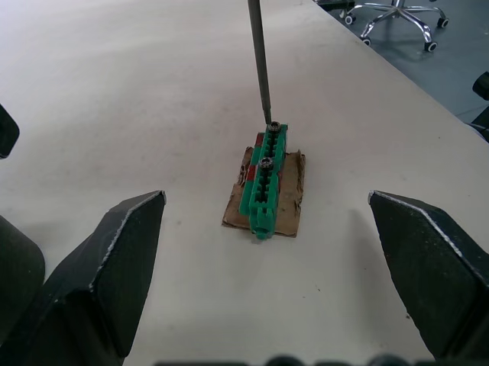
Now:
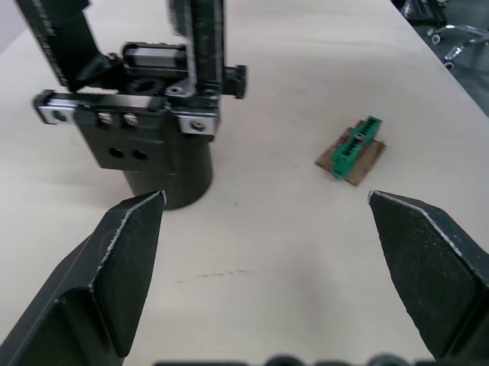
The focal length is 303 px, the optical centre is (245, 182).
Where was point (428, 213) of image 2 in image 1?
on the gripper
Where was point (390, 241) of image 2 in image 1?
on the gripper
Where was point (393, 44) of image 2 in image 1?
[295, 24]
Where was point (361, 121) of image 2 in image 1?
[261, 135]
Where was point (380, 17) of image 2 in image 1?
out of view
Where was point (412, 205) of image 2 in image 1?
on the gripper
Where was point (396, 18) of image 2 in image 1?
out of view
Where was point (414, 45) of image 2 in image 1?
[319, 20]
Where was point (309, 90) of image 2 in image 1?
[194, 102]
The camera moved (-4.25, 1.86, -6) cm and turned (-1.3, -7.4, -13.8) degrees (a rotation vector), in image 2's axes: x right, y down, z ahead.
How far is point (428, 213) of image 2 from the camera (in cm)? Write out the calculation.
In image 1: it moves with the camera, so can't triangulate
Depth ≈ 7.2 cm
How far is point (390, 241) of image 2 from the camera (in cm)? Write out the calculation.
In image 1: it moves with the camera, so can't triangulate
Depth ≈ 8.7 cm
